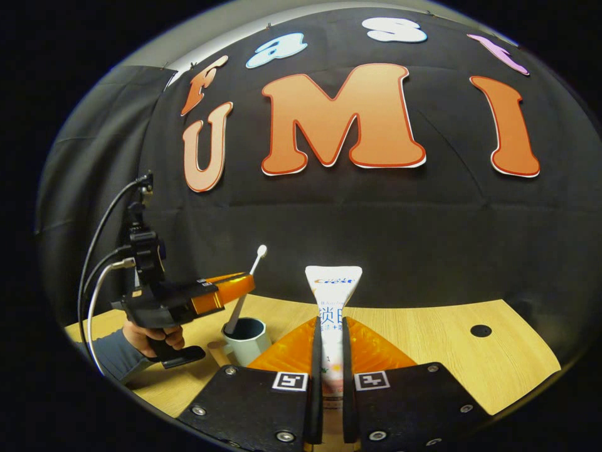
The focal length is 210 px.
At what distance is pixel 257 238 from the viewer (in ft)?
1.709

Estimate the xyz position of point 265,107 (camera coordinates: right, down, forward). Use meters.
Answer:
(-0.105, -0.348, 0.434)

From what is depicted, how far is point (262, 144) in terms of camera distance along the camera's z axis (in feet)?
1.500

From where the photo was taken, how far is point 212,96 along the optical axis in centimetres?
52.9

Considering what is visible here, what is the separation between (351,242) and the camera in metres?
0.413

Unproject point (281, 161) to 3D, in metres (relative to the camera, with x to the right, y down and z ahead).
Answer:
(-0.047, -0.169, 0.440)

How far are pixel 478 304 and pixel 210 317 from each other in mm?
709

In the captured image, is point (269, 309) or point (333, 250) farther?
point (269, 309)

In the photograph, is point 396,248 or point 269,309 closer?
point 396,248

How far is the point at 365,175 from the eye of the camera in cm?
36.6

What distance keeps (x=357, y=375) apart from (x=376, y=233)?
1.165 ft

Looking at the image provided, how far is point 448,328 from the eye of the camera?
0.919 ft

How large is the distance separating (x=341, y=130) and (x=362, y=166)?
9.9 centimetres

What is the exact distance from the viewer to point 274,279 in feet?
1.738

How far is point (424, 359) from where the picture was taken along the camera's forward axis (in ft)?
0.724

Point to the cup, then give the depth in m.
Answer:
[246, 340], 0.239 m

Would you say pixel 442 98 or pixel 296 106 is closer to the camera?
pixel 442 98

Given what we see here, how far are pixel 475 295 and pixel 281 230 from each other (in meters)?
0.520
